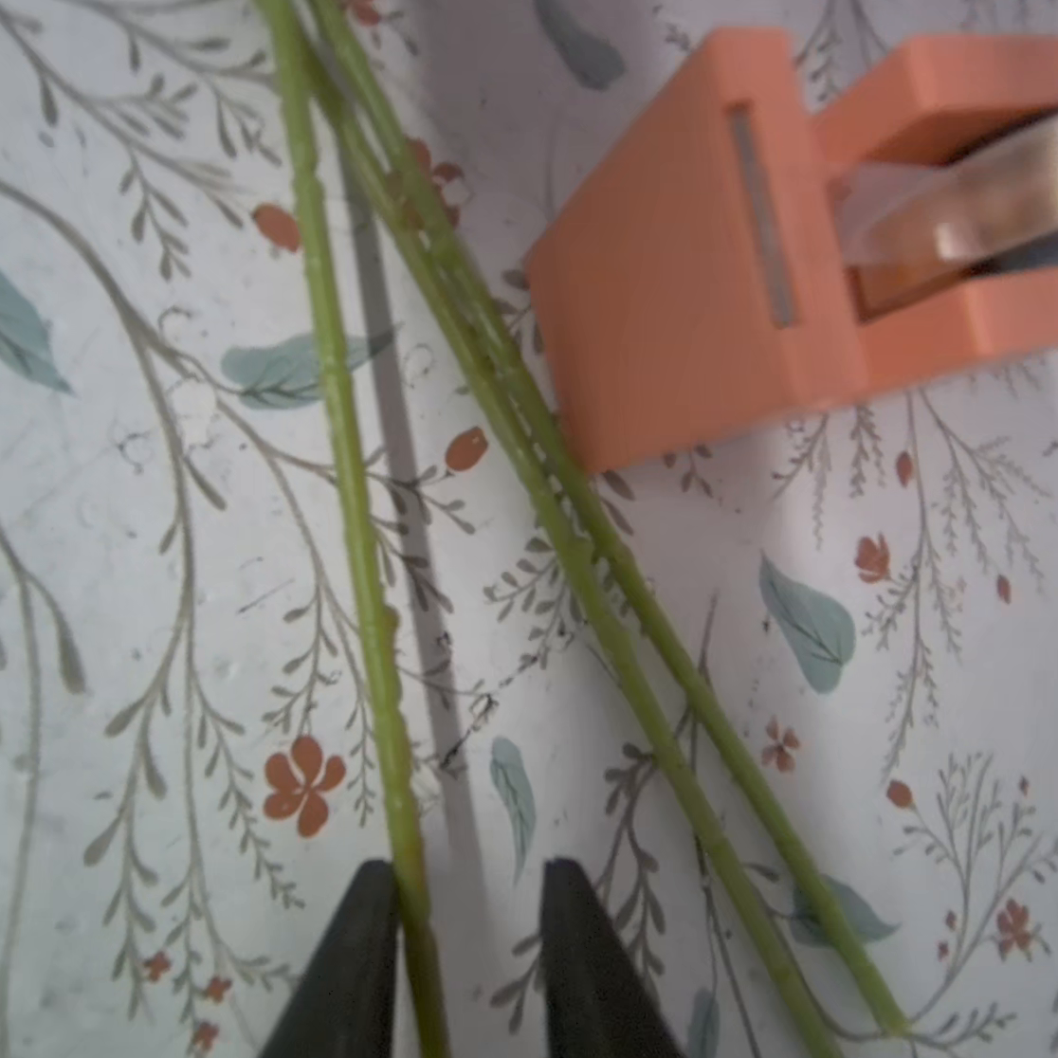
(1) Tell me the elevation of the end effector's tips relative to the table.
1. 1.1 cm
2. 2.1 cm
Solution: 2.
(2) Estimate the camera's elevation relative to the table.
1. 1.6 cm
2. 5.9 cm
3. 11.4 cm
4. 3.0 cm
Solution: 3.
